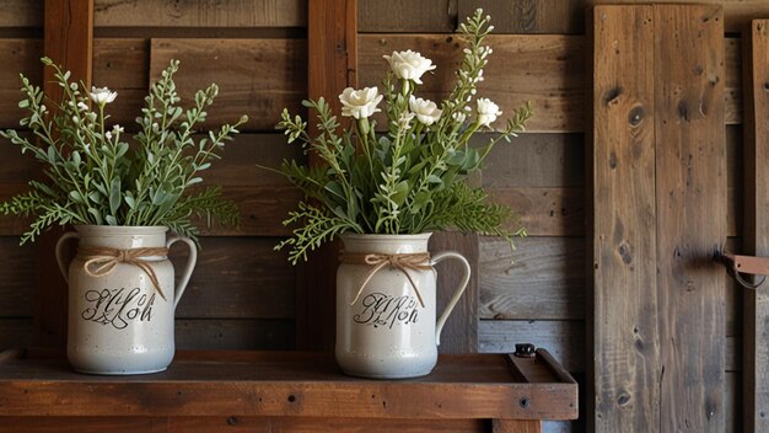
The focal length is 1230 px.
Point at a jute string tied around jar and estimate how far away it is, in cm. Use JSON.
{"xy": [393, 263], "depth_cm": 153.6}
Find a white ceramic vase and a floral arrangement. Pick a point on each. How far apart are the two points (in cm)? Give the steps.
White ceramic vase: at (122, 300), depth ~ 156.1 cm
Floral arrangement: at (399, 155), depth ~ 154.7 cm
Difference across the image ~ 39.8 cm
Depth difference = 156.1 - 154.7 = 1.4 cm
Total distance = sqrt(difference across the image**2 + depth difference**2) = sqrt(39.8**2 + 1.4**2) = 39.8 cm
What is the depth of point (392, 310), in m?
1.540
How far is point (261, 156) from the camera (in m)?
1.778
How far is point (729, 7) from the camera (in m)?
1.772
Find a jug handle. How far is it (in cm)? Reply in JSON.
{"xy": [456, 293], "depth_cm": 160.7}
